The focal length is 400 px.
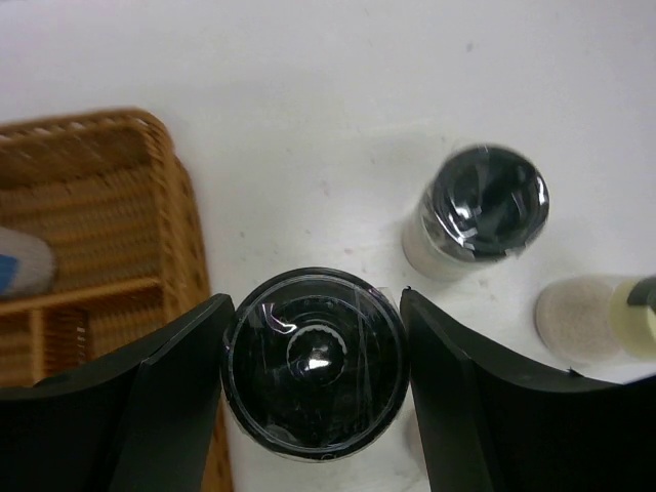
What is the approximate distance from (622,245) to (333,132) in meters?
0.246

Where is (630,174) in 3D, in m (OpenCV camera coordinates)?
(0.243, -0.060, 0.321)

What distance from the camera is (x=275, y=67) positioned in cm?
35.1

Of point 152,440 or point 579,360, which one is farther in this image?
point 579,360

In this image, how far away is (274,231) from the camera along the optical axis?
324mm

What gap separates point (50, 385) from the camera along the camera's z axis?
6.9 cm

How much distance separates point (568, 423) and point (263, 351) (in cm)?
9.5

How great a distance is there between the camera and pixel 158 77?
1.161 feet

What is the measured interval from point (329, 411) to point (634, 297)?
186 millimetres

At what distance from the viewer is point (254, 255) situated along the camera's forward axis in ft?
1.054

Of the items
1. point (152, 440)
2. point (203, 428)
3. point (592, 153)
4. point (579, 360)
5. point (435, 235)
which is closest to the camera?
point (152, 440)

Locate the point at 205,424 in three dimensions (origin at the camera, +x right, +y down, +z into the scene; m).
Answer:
(-0.035, 0.049, 0.113)

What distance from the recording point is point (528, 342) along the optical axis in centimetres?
30.1

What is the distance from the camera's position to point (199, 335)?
0.361ft

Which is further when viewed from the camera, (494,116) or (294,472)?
(494,116)

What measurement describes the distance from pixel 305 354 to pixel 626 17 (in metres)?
0.416

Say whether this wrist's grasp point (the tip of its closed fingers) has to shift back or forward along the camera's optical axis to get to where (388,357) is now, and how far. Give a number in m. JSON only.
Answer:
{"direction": "back", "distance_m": 0.023}

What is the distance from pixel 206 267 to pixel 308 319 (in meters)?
0.206

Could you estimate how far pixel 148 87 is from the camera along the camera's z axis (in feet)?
1.157

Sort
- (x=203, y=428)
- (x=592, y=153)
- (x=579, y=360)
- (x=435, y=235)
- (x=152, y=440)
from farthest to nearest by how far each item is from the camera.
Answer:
(x=592, y=153) → (x=579, y=360) → (x=435, y=235) → (x=203, y=428) → (x=152, y=440)

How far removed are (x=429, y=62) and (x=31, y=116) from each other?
1.159 ft

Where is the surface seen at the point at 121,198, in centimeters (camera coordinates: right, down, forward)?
(-16.8, -4.1, 32.4)

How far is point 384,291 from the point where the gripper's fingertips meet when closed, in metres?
0.164

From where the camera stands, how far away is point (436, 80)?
34.3 cm

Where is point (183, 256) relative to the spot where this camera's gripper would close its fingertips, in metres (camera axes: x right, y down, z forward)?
(-0.090, -0.015, 0.113)

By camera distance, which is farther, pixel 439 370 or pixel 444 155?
pixel 444 155

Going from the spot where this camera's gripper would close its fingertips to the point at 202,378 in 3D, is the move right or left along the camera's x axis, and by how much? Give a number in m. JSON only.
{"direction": "left", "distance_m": 0.030}
